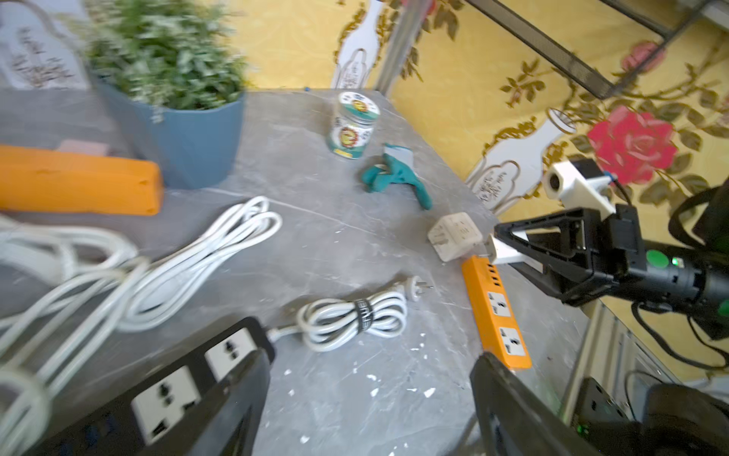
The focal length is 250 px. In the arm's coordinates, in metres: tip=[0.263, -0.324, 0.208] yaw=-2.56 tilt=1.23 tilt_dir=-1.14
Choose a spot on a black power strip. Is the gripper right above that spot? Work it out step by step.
Black power strip: at (170, 394)
Spot straight below the gripper: (283, 423)
Offset right in the image: about -0.093 m
Offset up in the image: about 0.011 m
Image right, in the arm's axes = (cos(yaw), sin(yaw)) = (cos(-2.56), sin(-2.56)) = (-0.836, -0.549)
Image up, in the arm's axes = (-sin(yaw), cos(yaw)) = (0.549, -0.836)
Move = offset right * image right + offset up * image up = -0.093 * (-0.836, -0.549) + 0.011 * (0.549, -0.836) = (0.084, 0.042) m
Target = tip + move = (0.263, -0.324) + (0.084, 0.042) = (0.347, -0.282) m
Distance to move = sqrt(0.084^2 + 0.042^2) = 0.094 m
Lined up (within 0.02 m)? 0.094 >= 0.02, so no
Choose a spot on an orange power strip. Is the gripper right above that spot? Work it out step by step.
Orange power strip: at (501, 312)
Spot straight below the gripper: (283, 423)
Offset right in the image: about 0.282 m
Offset up in the image: about 0.130 m
Image right, in the arm's axes = (cos(yaw), sin(yaw)) = (cos(-2.56), sin(-2.56)) = (-0.836, -0.549)
Image up, in the arm's axes = (-sin(yaw), cos(yaw)) = (0.549, -0.836)
Move = offset right * image right + offset up * image up = 0.282 * (-0.836, -0.549) + 0.130 * (0.549, -0.836) = (-0.164, -0.263) m
Target = tip + move = (0.263, -0.324) + (-0.164, -0.263) = (0.099, -0.587) m
Distance to move = sqrt((-0.164)^2 + (-0.263)^2) = 0.310 m
Lined up (within 0.02 m)? 0.310 >= 0.02, so no
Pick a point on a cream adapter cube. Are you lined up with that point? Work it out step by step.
Cream adapter cube: at (453, 236)
Spot straight below the gripper: (283, 423)
Offset right in the image: about 0.206 m
Offset up in the image: about 0.224 m
Image right, in the arm's axes = (cos(yaw), sin(yaw)) = (cos(-2.56), sin(-2.56)) = (-0.836, -0.549)
Image up, in the arm's axes = (-sin(yaw), cos(yaw)) = (0.549, -0.836)
Move = offset right * image right + offset up * image up = 0.206 * (-0.836, -0.549) + 0.224 * (0.549, -0.836) = (-0.049, -0.300) m
Target = tip + move = (0.263, -0.324) + (-0.049, -0.300) = (0.214, -0.624) m
Distance to move = sqrt((-0.049)^2 + (-0.300)^2) = 0.304 m
Lined up (within 0.02 m)? 0.304 >= 0.02, so no
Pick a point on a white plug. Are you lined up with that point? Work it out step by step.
White plug: at (506, 252)
Spot straight below the gripper: (283, 423)
Offset right in the image: about 0.158 m
Offset up in the image: about 0.114 m
Image right, in the arm's axes = (cos(yaw), sin(yaw)) = (cos(-2.56), sin(-2.56)) = (-0.836, -0.549)
Image up, in the arm's axes = (-sin(yaw), cos(yaw)) = (0.549, -0.836)
Move = offset right * image right + offset up * image up = 0.158 * (-0.836, -0.549) + 0.114 * (0.549, -0.836) = (-0.070, -0.182) m
Target = tip + move = (0.263, -0.324) + (-0.070, -0.182) = (0.193, -0.506) m
Distance to move = sqrt((-0.070)^2 + (-0.182)^2) = 0.195 m
Lined up (within 0.02 m)? 0.195 >= 0.02, so no
